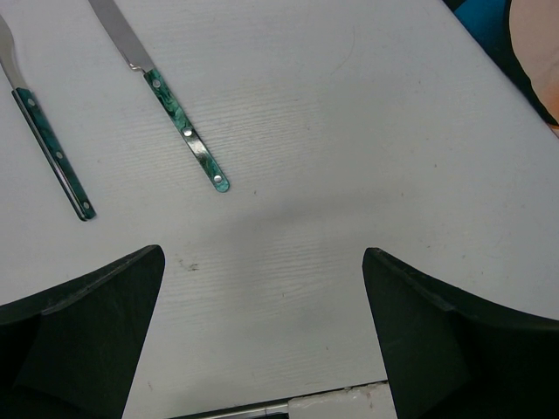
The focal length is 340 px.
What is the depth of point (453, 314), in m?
0.075
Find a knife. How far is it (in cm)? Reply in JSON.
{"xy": [203, 154], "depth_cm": 28.4}
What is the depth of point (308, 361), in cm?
31.2
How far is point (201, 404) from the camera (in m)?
0.310
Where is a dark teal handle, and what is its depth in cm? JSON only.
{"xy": [158, 85], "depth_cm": 27.6}
